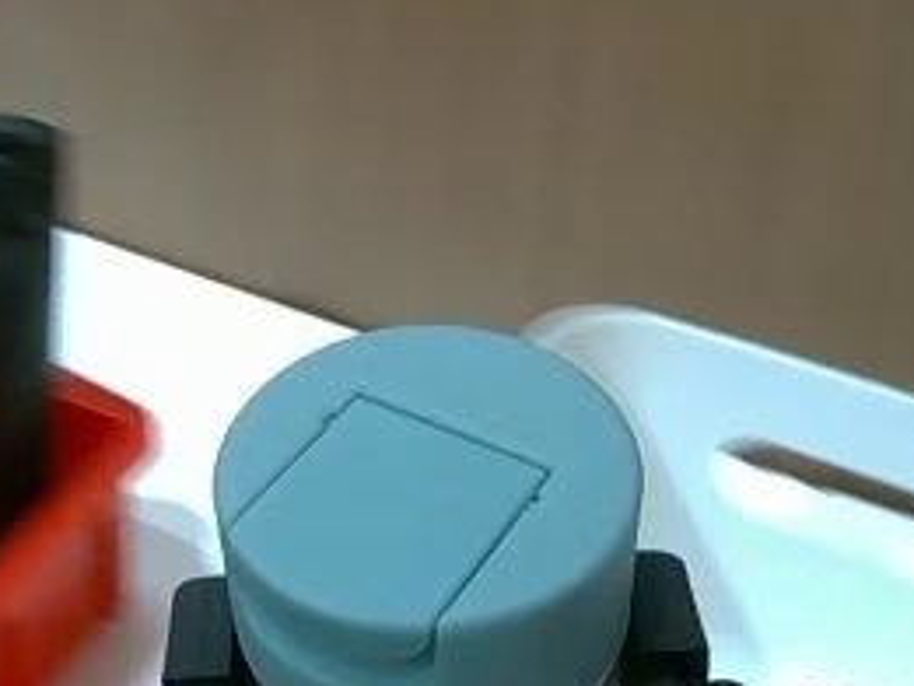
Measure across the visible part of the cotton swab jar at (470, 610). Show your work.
Actual span ≈ 3.9 cm
Opposite edges: (240, 630), (627, 597)
Span in the image = √((627 − 240)² + (630 − 597)²) = 388 px
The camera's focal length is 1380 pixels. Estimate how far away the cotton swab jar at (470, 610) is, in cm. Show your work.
Distance = focal length × actual span ÷ span in the image = 1380 × 3.9 ÷ 388 = 13.9 cm
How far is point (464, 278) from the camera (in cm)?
55.4
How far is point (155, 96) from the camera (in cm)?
58.1
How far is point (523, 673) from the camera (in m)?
0.131
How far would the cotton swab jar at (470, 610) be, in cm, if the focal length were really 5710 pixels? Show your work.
Distance = focal length × actual span ÷ span in the image = 5710 × 3.9 ÷ 388 = 57.4 cm
